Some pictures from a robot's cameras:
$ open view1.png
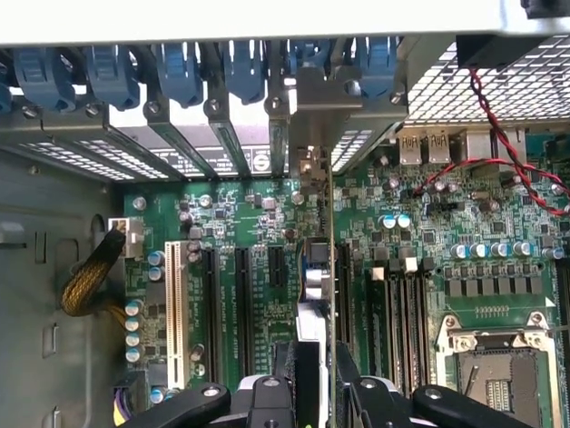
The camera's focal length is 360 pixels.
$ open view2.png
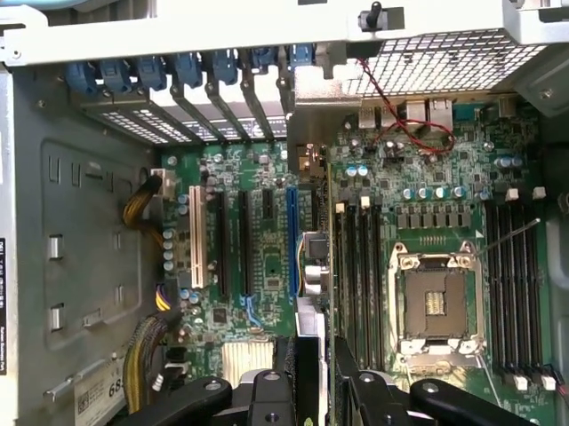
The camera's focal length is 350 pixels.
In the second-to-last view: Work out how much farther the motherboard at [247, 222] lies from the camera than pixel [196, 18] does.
14.9cm
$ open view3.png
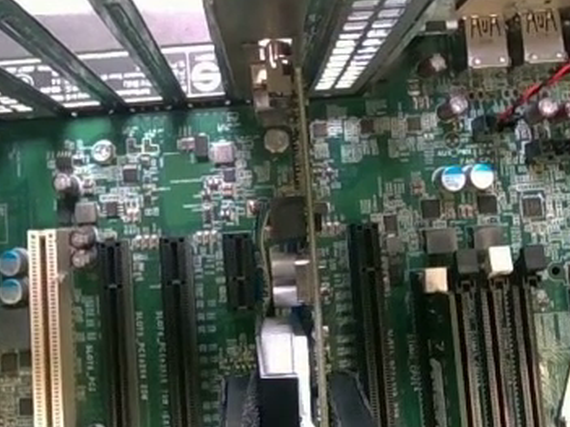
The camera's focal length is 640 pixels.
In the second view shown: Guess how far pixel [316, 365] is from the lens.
11.6cm
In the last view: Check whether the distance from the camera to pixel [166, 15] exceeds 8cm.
Yes
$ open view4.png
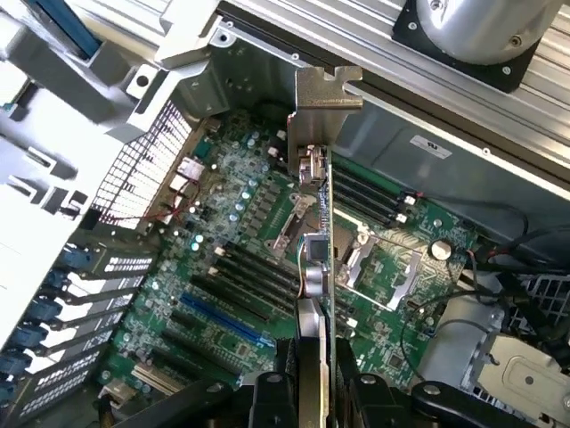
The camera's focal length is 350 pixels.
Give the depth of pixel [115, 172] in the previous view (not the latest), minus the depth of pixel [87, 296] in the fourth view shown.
-5.3cm
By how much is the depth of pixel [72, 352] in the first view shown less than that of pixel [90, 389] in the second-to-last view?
3.3cm
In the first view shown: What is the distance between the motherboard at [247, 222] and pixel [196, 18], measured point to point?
15.7cm
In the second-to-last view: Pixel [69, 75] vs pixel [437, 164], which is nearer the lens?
Pixel [69, 75]
